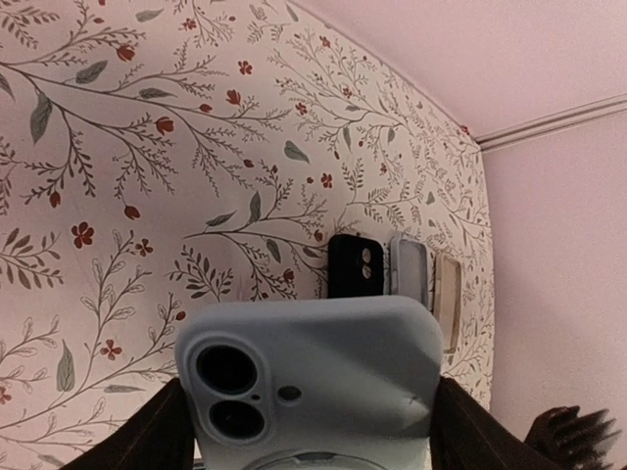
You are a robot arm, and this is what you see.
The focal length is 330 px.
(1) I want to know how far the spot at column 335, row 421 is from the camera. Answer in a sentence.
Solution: Its depth is about 0.085 m.
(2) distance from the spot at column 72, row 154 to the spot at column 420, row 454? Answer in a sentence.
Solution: They're about 0.257 m apart.
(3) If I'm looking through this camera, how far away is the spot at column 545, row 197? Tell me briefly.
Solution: Depth: 0.608 m.
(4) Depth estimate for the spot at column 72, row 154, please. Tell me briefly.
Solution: Maybe 0.187 m.
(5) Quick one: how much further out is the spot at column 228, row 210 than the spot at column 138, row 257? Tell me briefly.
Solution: 0.053 m, approximately.
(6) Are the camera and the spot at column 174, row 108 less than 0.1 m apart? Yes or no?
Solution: no
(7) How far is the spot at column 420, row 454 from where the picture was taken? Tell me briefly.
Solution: Roughly 0.089 m.
